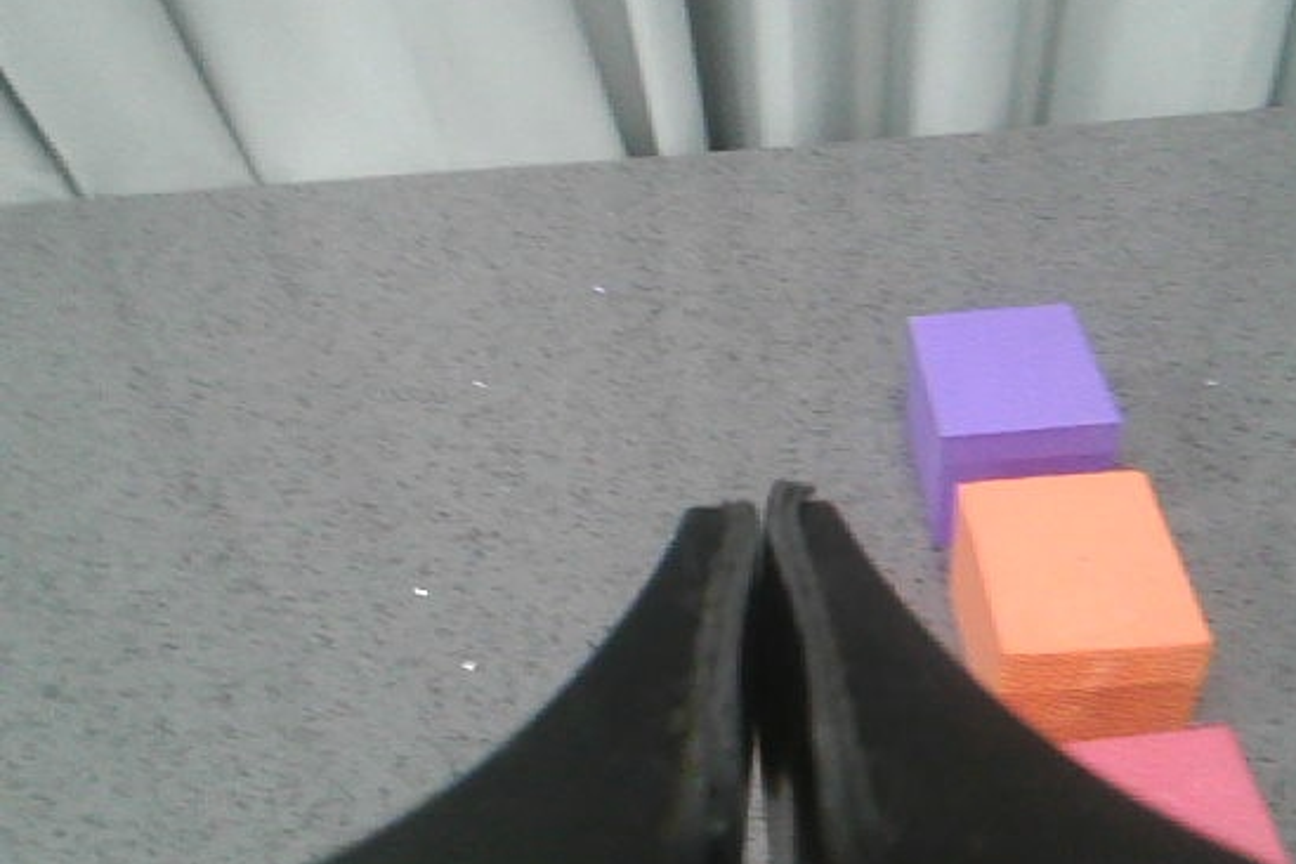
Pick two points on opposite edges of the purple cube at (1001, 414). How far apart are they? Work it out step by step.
True span ≈ 7.2 cm
Edges: (911, 436), (1107, 390)
Apparent span = √((1107 − 911)² + (436 − 390)²) = 201 px
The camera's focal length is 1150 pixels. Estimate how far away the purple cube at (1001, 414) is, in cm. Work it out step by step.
Distance = focal length × true span ÷ apparent span = 1150 × 7.2 ÷ 201 = 41.2 cm
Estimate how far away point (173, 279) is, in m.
0.57
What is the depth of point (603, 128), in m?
0.62
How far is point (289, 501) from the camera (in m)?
0.46
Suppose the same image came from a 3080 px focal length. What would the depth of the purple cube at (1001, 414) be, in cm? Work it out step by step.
Distance = focal length × true span ÷ apparent span = 3080 × 7.2 ÷ 201 = 110.3 cm
